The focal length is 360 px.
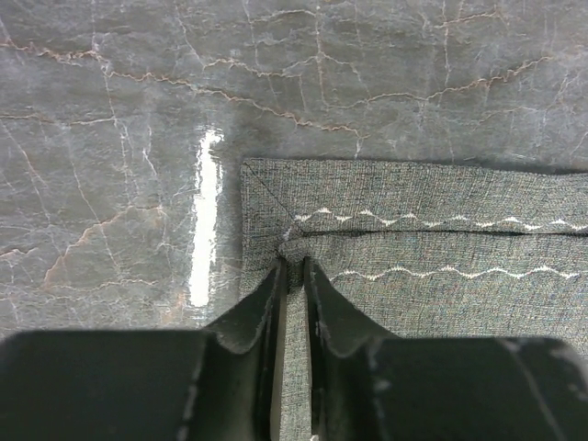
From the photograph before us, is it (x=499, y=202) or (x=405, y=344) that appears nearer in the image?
(x=405, y=344)

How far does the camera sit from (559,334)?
175 mm

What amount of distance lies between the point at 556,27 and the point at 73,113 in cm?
17.5

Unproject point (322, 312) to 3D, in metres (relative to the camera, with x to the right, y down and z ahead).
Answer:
(0.006, 0.023, 0.089)

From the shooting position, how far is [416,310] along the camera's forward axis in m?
0.164

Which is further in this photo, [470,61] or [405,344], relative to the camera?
[470,61]

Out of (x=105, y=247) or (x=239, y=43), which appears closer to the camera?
(x=239, y=43)

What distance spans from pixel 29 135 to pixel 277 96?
9.0 cm

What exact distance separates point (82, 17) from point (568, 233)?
8.16 inches

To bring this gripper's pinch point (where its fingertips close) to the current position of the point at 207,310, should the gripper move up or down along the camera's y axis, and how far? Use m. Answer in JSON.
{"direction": "down", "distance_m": 0.021}

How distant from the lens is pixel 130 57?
12.1 cm

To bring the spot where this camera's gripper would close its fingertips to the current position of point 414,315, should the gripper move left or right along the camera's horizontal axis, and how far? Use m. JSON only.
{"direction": "right", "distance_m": 0.055}

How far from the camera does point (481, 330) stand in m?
0.171

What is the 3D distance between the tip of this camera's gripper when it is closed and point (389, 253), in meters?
0.040

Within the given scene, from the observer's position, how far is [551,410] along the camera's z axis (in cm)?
3.0

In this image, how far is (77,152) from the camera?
0.429 feet

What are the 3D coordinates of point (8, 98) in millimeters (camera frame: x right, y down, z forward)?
(-100, -42, 123)

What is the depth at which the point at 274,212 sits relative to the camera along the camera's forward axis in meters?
0.144

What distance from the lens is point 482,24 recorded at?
126 millimetres

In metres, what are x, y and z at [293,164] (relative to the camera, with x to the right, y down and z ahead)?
(-0.002, -0.022, 0.138)

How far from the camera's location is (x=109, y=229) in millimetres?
142

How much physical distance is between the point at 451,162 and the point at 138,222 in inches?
4.98

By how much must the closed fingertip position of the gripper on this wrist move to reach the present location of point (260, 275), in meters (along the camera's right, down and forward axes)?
(-0.015, 0.004, 0.003)

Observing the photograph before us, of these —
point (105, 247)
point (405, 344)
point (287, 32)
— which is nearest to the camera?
point (405, 344)

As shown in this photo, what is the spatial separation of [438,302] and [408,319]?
0.016m

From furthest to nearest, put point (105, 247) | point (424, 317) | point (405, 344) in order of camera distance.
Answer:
point (424, 317)
point (105, 247)
point (405, 344)

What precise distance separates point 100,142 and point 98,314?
0.075 m
